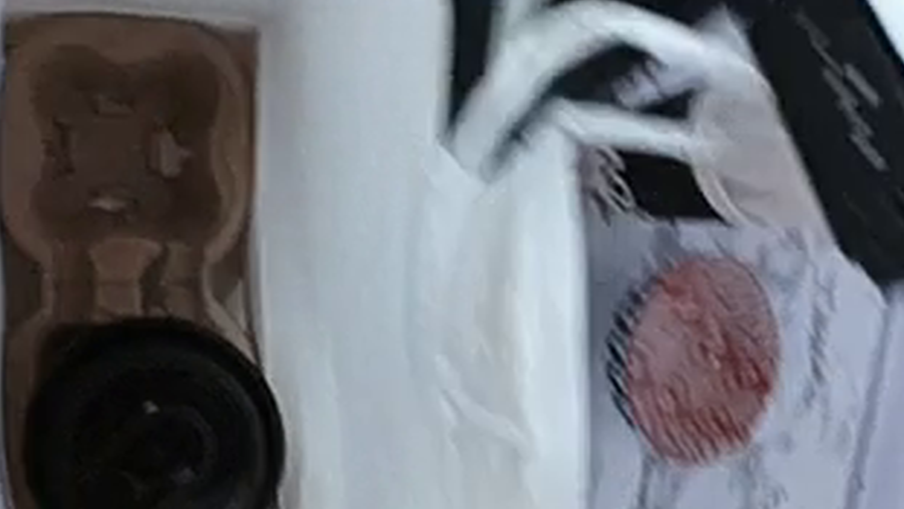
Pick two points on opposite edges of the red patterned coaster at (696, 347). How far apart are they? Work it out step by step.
True size ≈ 11.6 cm
Opposite edges: (693, 260), (693, 463)
Size in pixels = 463 − 260 = 203 px
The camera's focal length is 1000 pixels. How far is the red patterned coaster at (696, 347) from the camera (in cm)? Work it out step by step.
Depth = focal length × true size ÷ size in pixels = 1000 × 11.6 ÷ 203 = 57.1 cm
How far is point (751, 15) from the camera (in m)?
0.158
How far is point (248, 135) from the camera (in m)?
0.398
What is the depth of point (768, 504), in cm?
62.9
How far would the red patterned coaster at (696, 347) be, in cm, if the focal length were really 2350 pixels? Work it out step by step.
Depth = focal length × true size ÷ size in pixels = 2350 × 11.6 ÷ 203 = 134.3 cm
